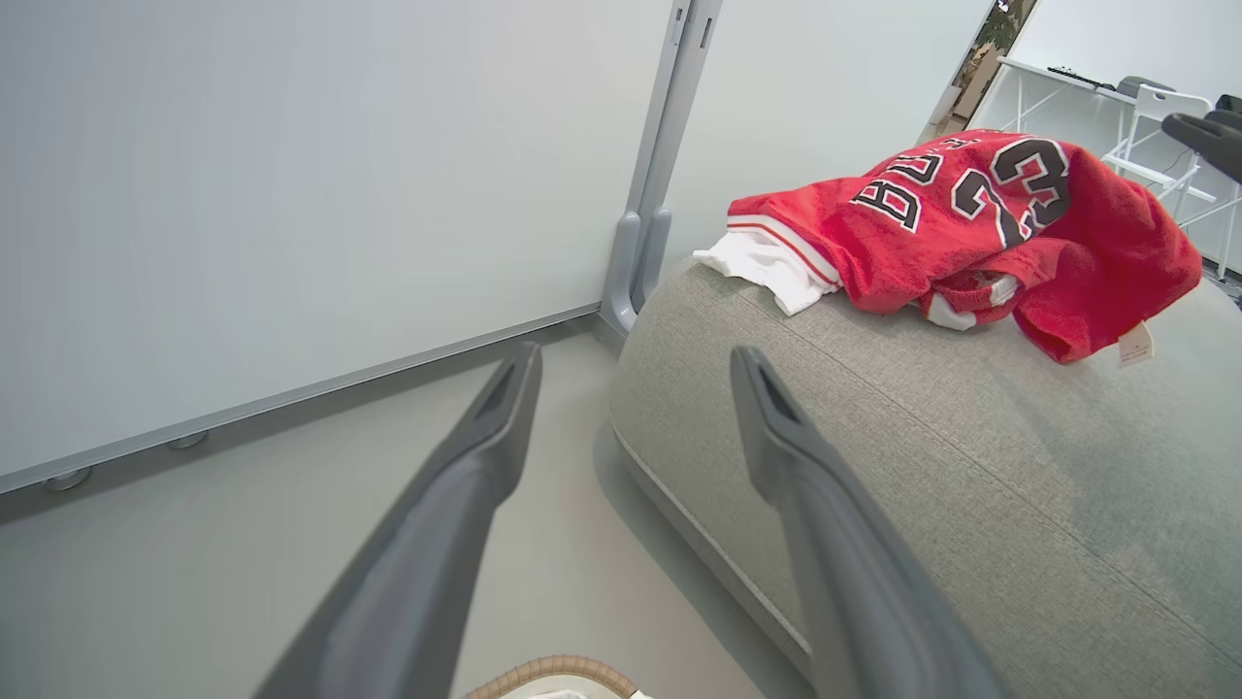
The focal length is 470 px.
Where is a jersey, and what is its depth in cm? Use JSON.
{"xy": [990, 226], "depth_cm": 31.8}
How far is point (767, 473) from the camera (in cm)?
8.3
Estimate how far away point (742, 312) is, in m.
0.391
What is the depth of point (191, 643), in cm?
37.1
